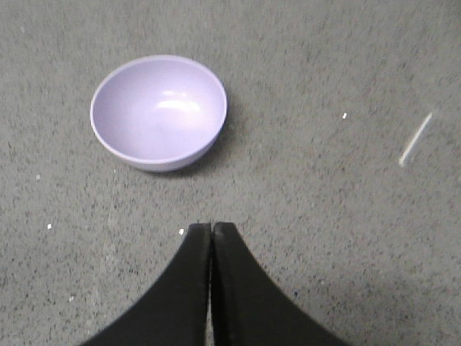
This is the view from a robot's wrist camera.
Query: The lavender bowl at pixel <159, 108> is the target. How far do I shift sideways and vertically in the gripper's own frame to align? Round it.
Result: 0.06 metres left; 0.04 metres down.
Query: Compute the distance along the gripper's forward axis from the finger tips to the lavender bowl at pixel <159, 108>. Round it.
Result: 0.33 metres.
